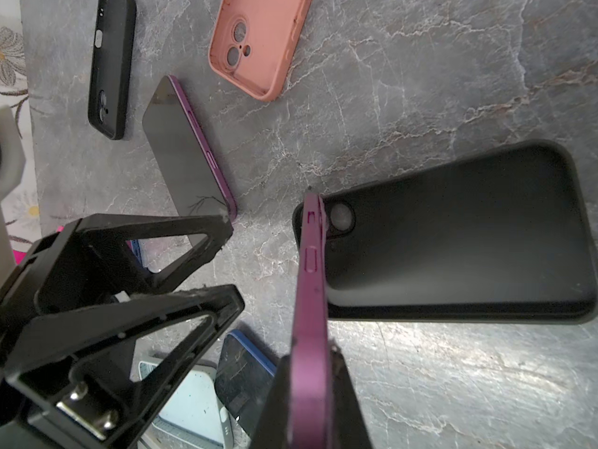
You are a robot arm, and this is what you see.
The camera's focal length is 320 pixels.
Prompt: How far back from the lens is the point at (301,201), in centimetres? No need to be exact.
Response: That's 22 centimetres.

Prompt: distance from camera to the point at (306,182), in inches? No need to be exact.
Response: Approximately 9 inches.

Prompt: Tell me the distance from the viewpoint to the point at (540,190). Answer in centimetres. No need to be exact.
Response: Around 14 centimetres.

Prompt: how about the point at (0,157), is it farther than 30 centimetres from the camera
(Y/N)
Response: N

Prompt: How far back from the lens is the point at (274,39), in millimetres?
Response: 213 millimetres or so.

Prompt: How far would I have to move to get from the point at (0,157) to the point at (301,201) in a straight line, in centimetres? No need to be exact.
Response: approx 15 centimetres

